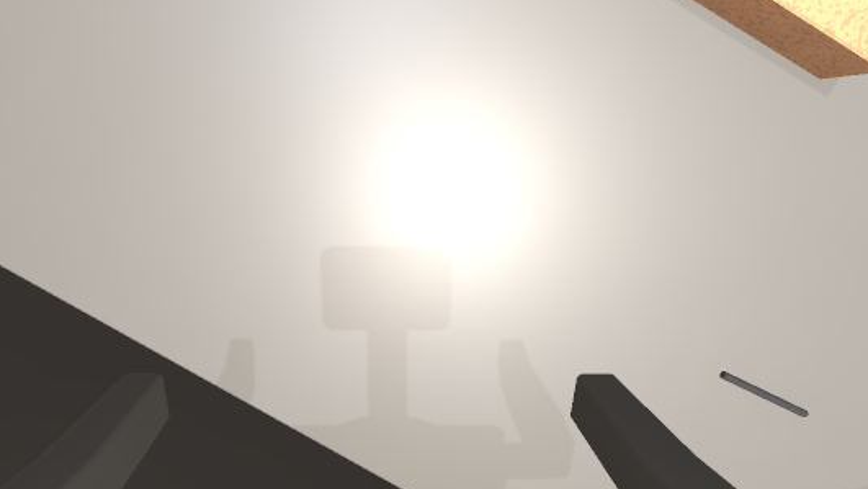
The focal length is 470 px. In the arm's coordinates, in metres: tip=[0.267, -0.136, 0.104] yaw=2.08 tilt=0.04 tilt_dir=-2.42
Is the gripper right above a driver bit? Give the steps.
Driver bit: at (764, 394)
Spot straight below the gripper: (373, 280)
Error right in the picture ≈ 0.188 m
Error up in the picture ≈ -0.056 m
Picture right, in the arm's axes = (cos(yaw), sin(yaw)) = (cos(2.08), sin(2.08)) = (-0.487, 0.873)
Picture up, in the arm's axes = (-sin(yaw), cos(yaw)) = (-0.873, -0.487)
Move = error right · picture right + error up · picture up = 0.188 · (-0.487, 0.873) + (-0.056) · (-0.873, -0.487) = (-0.043, 0.191) m
Goal = tip + move = (0.267, -0.136) + (-0.043, 0.191) = (0.224, 0.055) m
Length of the move = √((-0.043)² + 0.191²) = 0.196 m
Lined up (within 0.02 m)? 0.196 ≥ 0.02, so no
